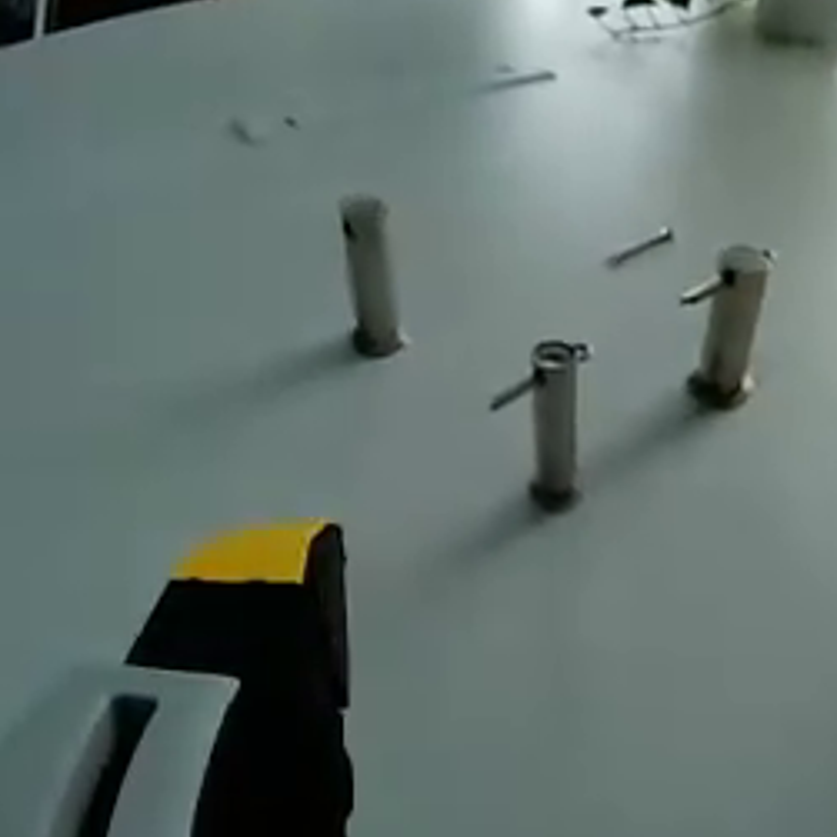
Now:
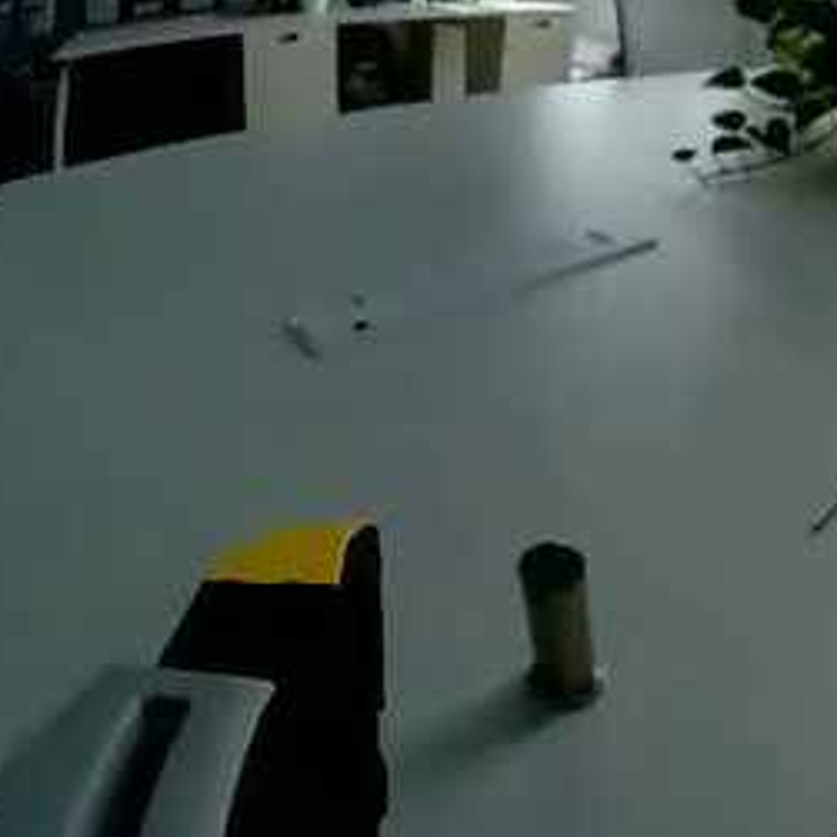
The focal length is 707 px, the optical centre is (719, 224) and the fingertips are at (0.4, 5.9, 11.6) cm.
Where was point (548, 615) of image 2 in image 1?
[358, 251]
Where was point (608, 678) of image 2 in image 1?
[409, 343]
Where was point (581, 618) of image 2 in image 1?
[383, 260]
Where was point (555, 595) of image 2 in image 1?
[362, 236]
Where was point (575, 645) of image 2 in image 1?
[378, 293]
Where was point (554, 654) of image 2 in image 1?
[362, 295]
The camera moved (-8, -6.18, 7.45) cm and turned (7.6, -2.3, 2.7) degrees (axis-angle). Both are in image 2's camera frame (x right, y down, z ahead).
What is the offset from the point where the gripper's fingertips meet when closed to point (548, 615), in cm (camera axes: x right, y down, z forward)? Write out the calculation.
Match in image 1: (358, 251)
Lens distortion: too large to triangulate
Depth ≈ 17.4 cm
Right of the camera ≈ -4.8 cm
Down from the camera ≈ 11.1 cm
Offset = (right, down, depth) − fingertips = (-4.8, 11.1, 17.4) − (0.4, 5.9, 11.6) = (-5.2, 5.2, 5.8) cm
Between the fingers? no
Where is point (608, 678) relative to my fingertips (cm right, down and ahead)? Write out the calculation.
Match in image 1: (409, 343)
Lens distortion: too large to triangulate
Depth ≈ 20.5 cm
Right of the camera ≈ -3.8 cm
Down from the camera ≈ 15.6 cm
Offset = (right, down, depth) − fingertips = (-3.8, 15.6, 20.5) − (0.4, 5.9, 11.6) = (-4.2, 9.7, 8.9) cm
Between the fingers? no
